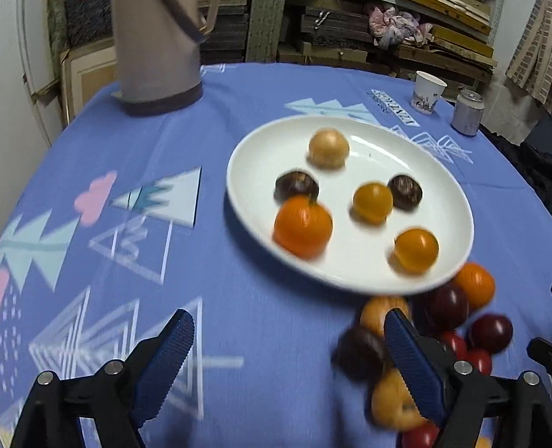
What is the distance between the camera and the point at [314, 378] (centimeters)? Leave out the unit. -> 16.0
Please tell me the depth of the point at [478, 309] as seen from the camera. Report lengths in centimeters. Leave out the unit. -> 17.4
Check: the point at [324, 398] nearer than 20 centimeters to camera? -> Yes
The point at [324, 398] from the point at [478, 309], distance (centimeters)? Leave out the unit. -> 15.0
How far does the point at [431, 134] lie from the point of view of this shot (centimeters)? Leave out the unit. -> 42.4
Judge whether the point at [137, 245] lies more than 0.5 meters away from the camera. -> No
